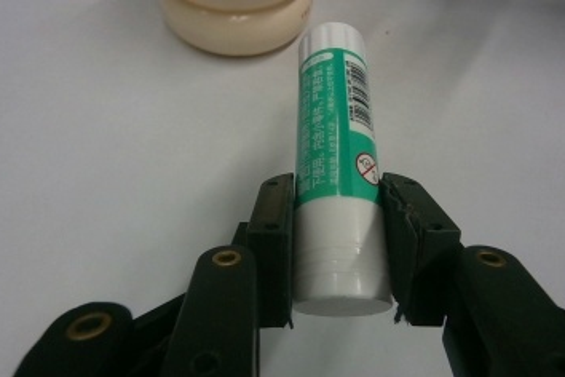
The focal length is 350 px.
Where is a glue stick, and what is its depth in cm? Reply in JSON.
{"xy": [340, 275], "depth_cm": 7.1}
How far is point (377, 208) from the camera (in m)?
0.082
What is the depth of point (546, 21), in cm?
28.7
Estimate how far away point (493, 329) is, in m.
0.052
